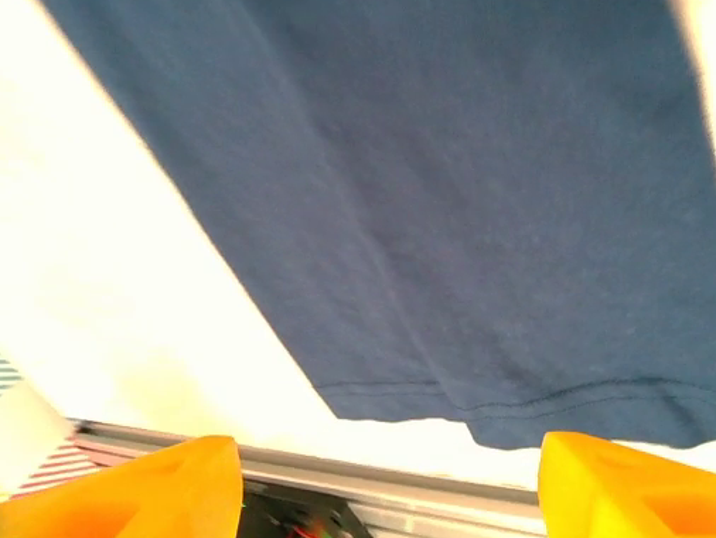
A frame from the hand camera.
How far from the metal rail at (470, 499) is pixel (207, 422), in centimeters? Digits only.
20

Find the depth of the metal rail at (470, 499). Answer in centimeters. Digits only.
31

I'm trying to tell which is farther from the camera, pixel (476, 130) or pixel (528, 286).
pixel (528, 286)

